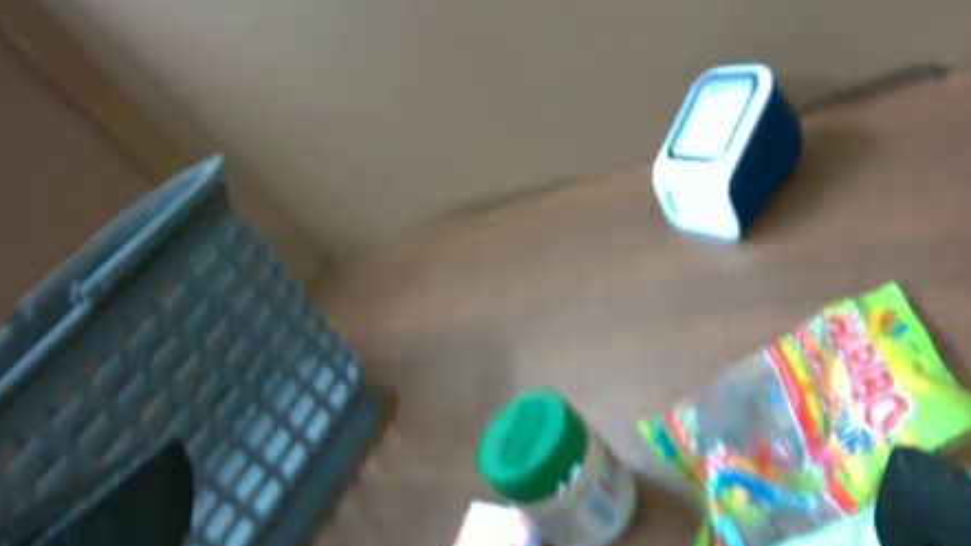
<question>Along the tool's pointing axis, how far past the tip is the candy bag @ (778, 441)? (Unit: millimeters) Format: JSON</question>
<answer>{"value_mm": 218}</answer>
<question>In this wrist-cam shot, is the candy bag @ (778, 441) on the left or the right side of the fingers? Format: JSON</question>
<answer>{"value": "right"}</answer>
